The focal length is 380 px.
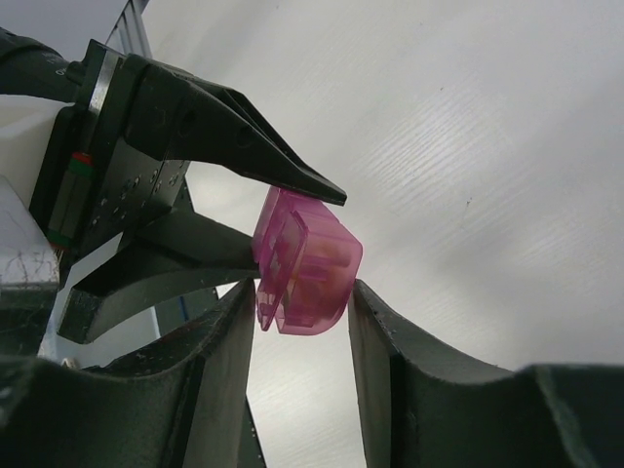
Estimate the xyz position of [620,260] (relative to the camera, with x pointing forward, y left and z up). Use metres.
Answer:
(0.200, -0.164, -0.012)

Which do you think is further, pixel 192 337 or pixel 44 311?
pixel 192 337

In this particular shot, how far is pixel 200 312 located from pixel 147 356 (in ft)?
1.224

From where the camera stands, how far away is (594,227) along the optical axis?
0.687 ft

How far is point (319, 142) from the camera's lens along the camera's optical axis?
34.9 cm

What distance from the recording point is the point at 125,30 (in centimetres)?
67.8

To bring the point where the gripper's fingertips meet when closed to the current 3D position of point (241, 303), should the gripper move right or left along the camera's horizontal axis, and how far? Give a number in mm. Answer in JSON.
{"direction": "left", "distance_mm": 18}

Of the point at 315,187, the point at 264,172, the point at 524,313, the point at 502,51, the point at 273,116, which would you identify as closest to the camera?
the point at 264,172

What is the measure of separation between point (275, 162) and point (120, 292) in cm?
7.5

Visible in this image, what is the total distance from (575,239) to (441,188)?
0.288ft

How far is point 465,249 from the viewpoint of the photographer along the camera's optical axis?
9.98 inches

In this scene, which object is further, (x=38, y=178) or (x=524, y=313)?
(x=524, y=313)

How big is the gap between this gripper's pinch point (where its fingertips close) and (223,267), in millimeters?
42

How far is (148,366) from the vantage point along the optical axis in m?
0.070

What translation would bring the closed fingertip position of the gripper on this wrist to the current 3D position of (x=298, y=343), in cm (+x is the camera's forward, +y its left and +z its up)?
(18.8, 0.8, -7.4)

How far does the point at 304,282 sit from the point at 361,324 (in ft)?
0.078

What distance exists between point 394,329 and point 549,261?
17.3 cm

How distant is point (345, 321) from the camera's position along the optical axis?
1.015 ft

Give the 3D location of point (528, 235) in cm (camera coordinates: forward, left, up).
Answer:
(23.0, -13.1, 0.1)

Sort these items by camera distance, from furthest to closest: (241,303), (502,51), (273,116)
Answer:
(273,116) → (502,51) → (241,303)

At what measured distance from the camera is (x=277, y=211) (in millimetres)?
166

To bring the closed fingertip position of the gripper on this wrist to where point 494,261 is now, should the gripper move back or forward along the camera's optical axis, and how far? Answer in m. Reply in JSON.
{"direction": "forward", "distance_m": 0.091}

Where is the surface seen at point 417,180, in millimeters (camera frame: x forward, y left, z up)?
(281, -78, 42)

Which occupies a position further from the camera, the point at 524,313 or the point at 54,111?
the point at 524,313

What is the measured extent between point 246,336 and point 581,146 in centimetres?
21.7

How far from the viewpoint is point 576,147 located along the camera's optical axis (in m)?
0.219

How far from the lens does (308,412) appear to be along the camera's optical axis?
1.052ft
